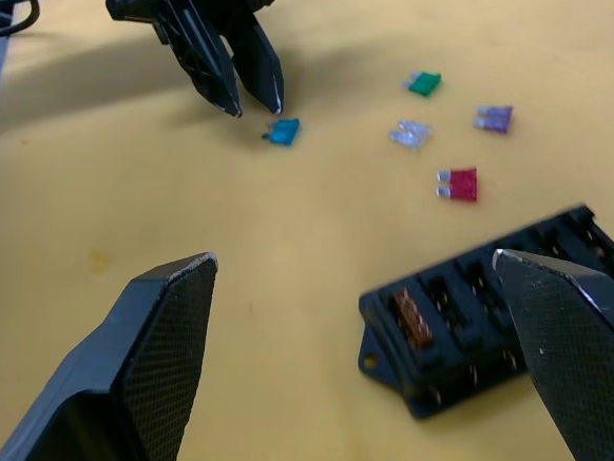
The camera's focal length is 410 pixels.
Input: I'd like the distance from the camera to the brownish-orange fuse at (410,314). Tell me briefly.
Output: Looks like 0.132 meters.
Input: does the surface at (455,445) sit further than 0.06 meters away from the lens
Reply YES or NO.
Output: YES
Input: How far off is the surface at (349,261) from whoever took this picture? Answer in a sentence.
Output: The camera is 0.188 meters from the surface at (349,261).
Input: Given the surface at (295,329) and the surface at (512,140), return the one farther from the camera. Answer in a sentence.
Output: The more distant is the surface at (512,140).
Input: Straight-line distance, the surface at (349,261) to the brownish-orange fuse at (410,314)? Tell me briefly.
Output: Close to 0.059 meters.
